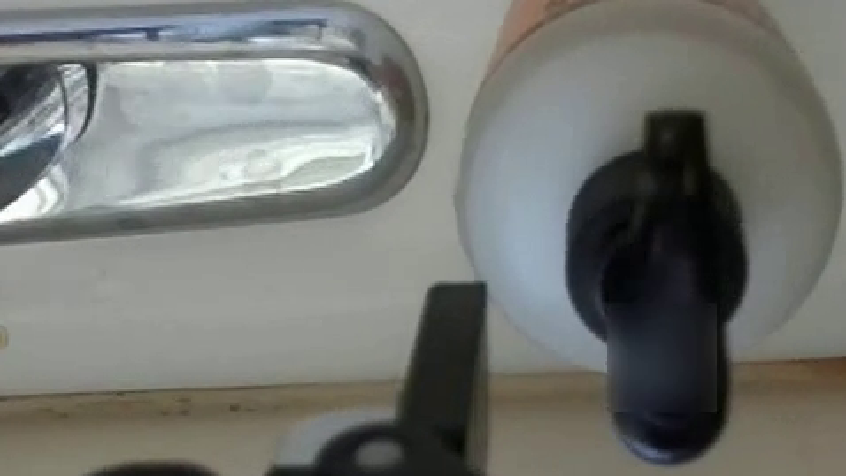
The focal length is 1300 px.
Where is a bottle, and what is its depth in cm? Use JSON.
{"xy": [650, 177], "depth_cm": 17.9}
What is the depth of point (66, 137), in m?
0.322
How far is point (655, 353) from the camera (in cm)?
16.2
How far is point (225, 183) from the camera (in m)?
0.327
